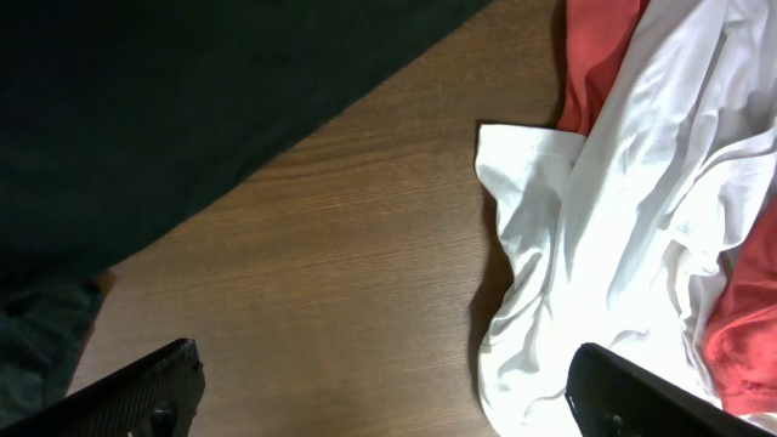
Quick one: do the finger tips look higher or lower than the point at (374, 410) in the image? higher
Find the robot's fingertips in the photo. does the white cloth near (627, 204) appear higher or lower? higher
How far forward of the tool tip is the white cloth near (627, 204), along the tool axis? 20.8 centimetres
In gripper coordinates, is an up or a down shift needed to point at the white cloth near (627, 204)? down
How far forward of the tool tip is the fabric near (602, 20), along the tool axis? 25.1 centimetres
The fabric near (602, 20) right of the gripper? yep
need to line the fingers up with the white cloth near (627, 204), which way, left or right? right
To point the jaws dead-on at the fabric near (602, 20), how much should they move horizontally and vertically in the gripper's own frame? right by 15.9 centimetres / up by 8.4 centimetres
